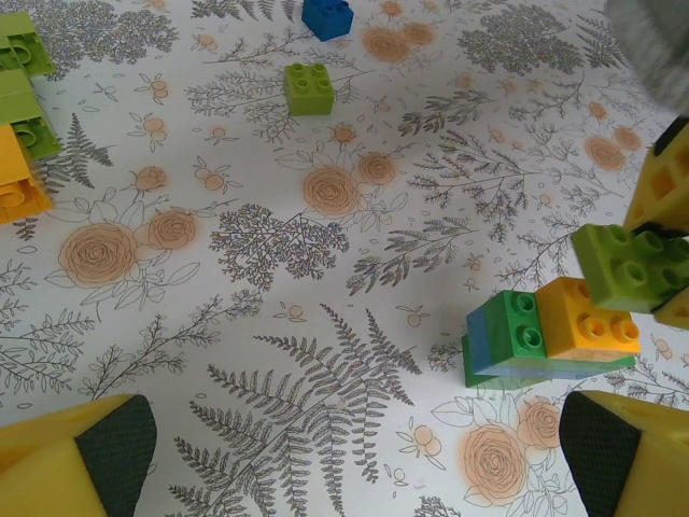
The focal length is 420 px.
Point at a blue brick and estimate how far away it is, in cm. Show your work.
Pixel: (326, 16)
Edge pixels: (301, 21), (352, 21)
Apparent size = 352 - 301 = 51 px
Real size ~ 4.4 cm
Distance = focal length * real size / apparent size = 420 * 4.4 / 51 = 36.2 cm
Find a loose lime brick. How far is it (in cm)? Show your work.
Pixel: (309, 88)
Edge pixels: (284, 89), (333, 89)
Apparent size = 333 - 284 = 49 px
Real size ~ 3.6 cm
Distance = focal length * real size / apparent size = 420 * 3.6 / 49 = 30.9 cm
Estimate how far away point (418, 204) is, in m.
0.30
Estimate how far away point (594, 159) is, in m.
0.37
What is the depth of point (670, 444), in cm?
6.5
